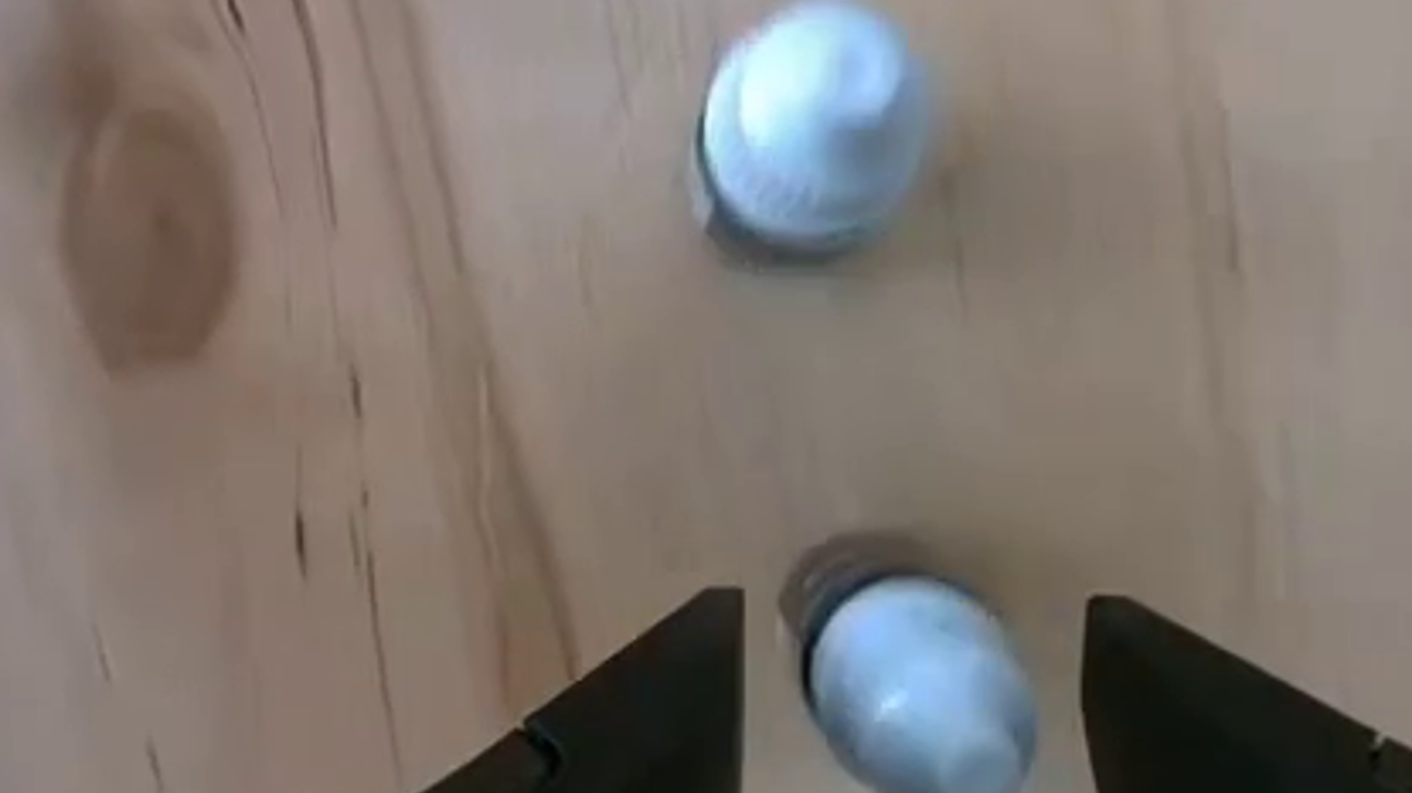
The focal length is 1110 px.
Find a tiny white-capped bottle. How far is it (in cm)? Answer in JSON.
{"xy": [814, 120], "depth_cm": 7.5}
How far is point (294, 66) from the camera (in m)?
0.113
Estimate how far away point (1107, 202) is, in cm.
12.9
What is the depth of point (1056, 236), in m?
0.129
